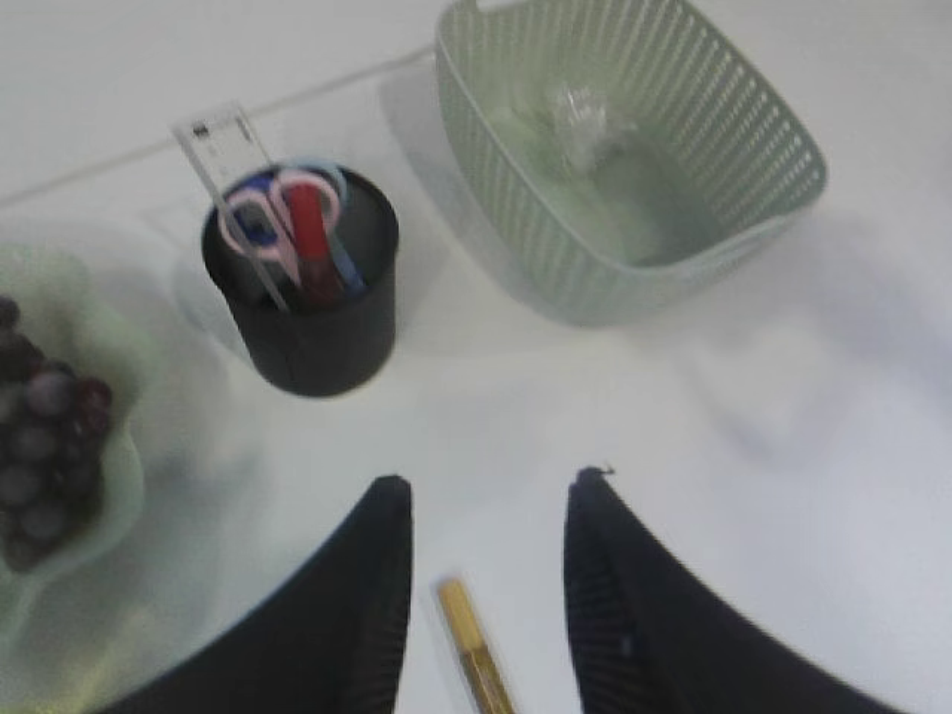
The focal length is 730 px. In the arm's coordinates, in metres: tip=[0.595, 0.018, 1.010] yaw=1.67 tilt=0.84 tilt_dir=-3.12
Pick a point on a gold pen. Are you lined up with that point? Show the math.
Gold pen: pixel (472, 665)
Going straight down, the gripper lands at: (434, 640)
Error right in the picture ≈ 0.017 m
Error up in the picture ≈ -0.011 m
Picture right, in the arm's axes = (cos(yaw), sin(yaw)) = (cos(1.67), sin(1.67)) = (-0.099, 0.995)
Picture up, in the arm's axes = (-sin(yaw), cos(yaw)) = (-0.995, -0.099)
Move = error right × picture right + error up × picture up = 0.017 × (-0.099, 0.995) + (-0.011) × (-0.995, -0.099) = (0.009, 0.018) m
Target = tip + move = (0.595, 0.018) + (0.009, 0.018) = (0.604, 0.036) m
Length of the move = √(0.009² + 0.018²) = 0.02012 m
Lined up (within 0.02 m)? 0.02012 ≥ 0.02, so no
